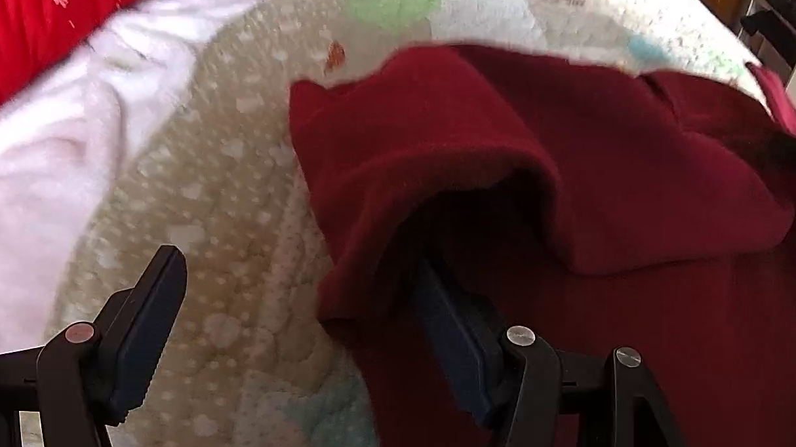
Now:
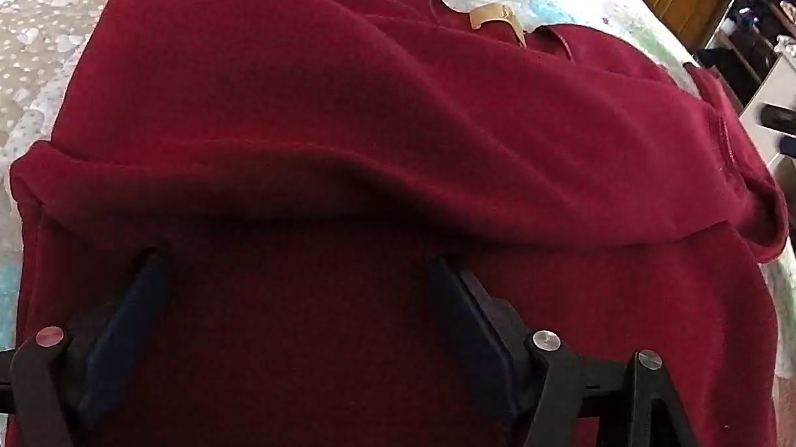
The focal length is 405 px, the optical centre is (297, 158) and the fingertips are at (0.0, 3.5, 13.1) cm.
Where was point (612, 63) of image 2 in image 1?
[705, 103]
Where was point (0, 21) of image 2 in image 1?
[187, 132]
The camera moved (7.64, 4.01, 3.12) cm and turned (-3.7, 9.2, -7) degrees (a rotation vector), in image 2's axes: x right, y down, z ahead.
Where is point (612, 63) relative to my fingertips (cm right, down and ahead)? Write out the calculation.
Match in image 1: (705, 103)
Lens distortion: too large to triangulate
Depth ≈ 19.4 cm
Right of the camera ≈ 19.9 cm
Down from the camera ≈ -6.0 cm
Offset = (right, down, depth) - fingertips = (19.9, -6.0, 19.4) - (0.0, 3.5, 13.1) = (19.9, -9.5, 6.3) cm
Is that point where the fingertips would close? no
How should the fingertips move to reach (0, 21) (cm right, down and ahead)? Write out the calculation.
Match in image 1: (187, 132)
Lens distortion: too large to triangulate
Depth ≈ 17.6 cm
Right of the camera ≈ -17.1 cm
Down from the camera ≈ -7.9 cm
Offset = (right, down, depth) - fingertips = (-17.1, -7.9, 17.6) - (0.0, 3.5, 13.1) = (-17.1, -11.4, 4.5) cm
Is that point where the fingertips would close? no
